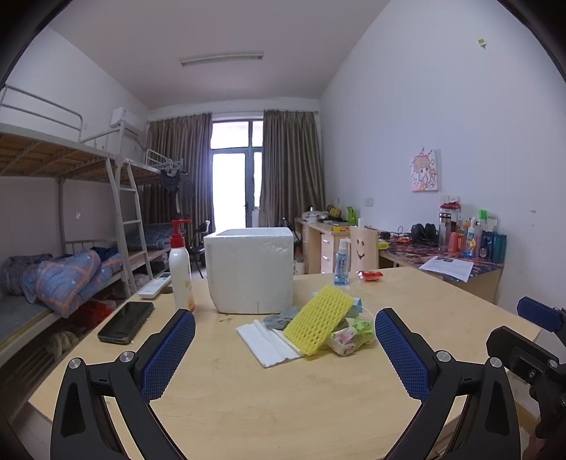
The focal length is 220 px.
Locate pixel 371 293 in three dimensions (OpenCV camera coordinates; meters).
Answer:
(0.230, 0.123, 0.534)

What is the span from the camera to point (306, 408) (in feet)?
0.654

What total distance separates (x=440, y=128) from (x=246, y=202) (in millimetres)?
3370

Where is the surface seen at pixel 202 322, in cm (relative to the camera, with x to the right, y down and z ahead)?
(-16.3, 15.1, 39.2)

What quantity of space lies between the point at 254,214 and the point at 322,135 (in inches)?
76.49

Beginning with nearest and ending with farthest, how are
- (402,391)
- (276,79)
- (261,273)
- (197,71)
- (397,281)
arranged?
(402,391), (261,273), (397,281), (197,71), (276,79)

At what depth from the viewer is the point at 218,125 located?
11.760ft

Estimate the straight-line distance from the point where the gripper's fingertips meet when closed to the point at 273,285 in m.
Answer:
0.298

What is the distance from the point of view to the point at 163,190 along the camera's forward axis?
3.480 metres

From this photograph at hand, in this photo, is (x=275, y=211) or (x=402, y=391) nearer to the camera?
(x=402, y=391)

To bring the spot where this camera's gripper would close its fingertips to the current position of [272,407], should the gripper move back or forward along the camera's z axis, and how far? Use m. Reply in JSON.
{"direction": "forward", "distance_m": 0.071}

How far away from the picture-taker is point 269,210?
12.360 feet

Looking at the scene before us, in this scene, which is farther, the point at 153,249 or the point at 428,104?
the point at 153,249

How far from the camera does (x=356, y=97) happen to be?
2.142 metres

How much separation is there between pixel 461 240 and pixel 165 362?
1.348m

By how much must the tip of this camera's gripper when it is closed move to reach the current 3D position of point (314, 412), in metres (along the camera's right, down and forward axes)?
(0.033, 0.152, 0.061)

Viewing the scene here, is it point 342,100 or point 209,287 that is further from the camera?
point 342,100

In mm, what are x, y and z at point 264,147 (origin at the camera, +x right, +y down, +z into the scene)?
(-369, -1765, 3604)

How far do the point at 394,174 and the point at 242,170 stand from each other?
2.846 metres

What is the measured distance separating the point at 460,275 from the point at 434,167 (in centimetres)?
98.4

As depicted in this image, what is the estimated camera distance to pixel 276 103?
11.514 feet

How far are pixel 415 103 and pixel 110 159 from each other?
101.10 inches

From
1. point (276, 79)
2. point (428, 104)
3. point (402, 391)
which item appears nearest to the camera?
point (402, 391)

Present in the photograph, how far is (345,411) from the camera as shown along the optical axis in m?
0.189

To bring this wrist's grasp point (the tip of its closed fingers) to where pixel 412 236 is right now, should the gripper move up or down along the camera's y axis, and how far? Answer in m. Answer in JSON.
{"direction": "up", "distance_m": 0.101}

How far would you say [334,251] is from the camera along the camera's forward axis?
1887mm

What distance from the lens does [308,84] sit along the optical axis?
301.6 cm
